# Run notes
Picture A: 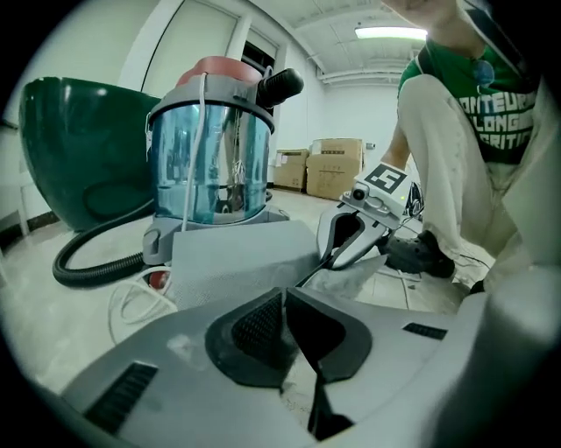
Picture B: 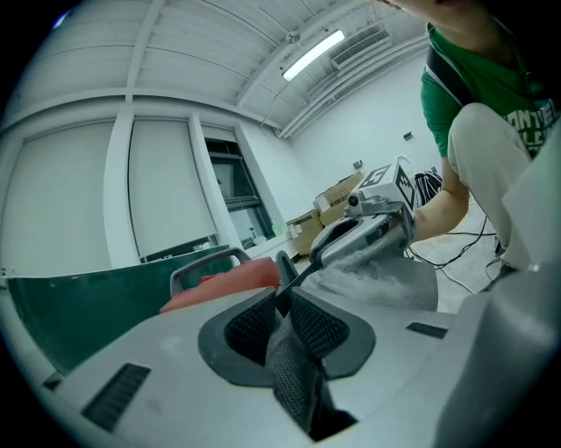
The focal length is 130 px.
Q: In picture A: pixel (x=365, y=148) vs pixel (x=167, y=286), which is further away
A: pixel (x=365, y=148)
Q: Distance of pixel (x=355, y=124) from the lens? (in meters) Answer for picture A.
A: 2.15
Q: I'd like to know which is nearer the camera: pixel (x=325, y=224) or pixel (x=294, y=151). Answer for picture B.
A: pixel (x=325, y=224)
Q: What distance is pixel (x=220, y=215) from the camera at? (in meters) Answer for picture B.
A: 1.29
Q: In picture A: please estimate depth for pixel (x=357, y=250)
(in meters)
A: 0.15
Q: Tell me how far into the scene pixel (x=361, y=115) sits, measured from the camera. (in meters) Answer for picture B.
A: 1.97
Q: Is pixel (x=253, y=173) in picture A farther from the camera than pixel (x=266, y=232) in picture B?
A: no
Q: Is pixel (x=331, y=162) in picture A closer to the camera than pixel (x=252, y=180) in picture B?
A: yes
